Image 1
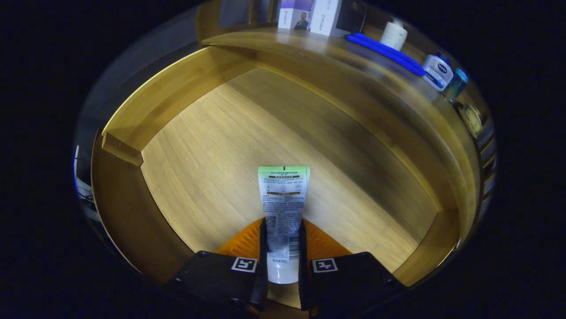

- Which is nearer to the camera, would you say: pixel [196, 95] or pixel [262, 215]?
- Pixel [262, 215]
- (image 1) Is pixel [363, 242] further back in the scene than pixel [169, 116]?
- Nope
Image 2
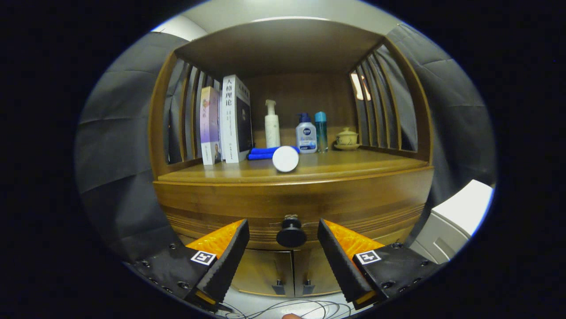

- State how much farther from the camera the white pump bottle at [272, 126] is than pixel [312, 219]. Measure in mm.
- 223 mm
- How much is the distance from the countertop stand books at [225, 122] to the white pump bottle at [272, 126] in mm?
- 147 mm
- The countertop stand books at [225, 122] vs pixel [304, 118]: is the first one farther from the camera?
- Nope
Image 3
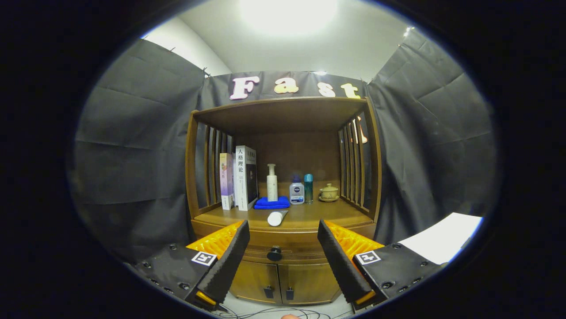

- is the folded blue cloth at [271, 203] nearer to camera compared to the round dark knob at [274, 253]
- Nope
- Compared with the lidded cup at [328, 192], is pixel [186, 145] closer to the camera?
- Yep
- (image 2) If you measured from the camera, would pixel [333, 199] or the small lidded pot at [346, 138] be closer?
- Pixel [333, 199]
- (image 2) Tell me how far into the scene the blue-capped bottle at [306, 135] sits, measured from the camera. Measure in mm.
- 417 mm
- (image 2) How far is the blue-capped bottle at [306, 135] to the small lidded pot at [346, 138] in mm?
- 132 mm
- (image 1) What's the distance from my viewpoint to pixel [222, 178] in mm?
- 159 mm
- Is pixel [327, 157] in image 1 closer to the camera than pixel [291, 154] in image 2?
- Yep
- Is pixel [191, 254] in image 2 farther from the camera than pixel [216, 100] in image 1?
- Nope
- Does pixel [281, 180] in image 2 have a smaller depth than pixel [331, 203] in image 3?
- Yep
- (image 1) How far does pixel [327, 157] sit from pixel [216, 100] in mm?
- 205 mm
